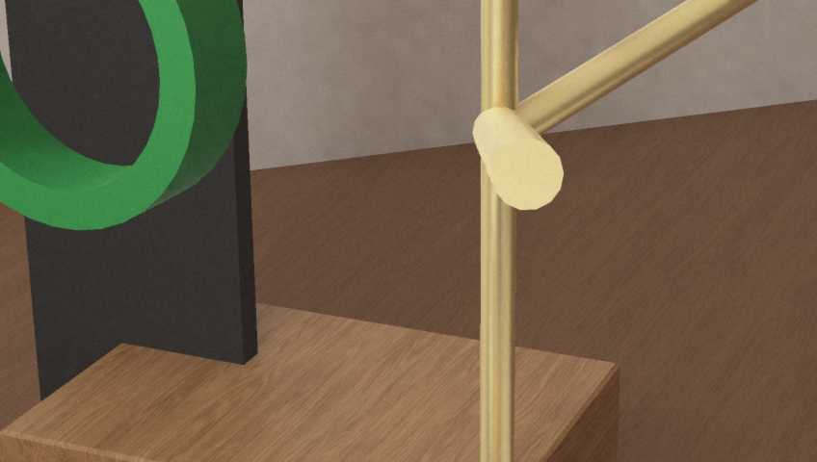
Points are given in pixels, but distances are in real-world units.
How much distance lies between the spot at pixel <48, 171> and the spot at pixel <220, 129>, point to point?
About 5.8 cm apart.
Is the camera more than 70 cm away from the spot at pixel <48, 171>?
no
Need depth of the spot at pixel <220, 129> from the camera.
Approximately 50.8 cm.
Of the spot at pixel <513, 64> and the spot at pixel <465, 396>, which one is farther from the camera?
That's the spot at pixel <465, 396>.
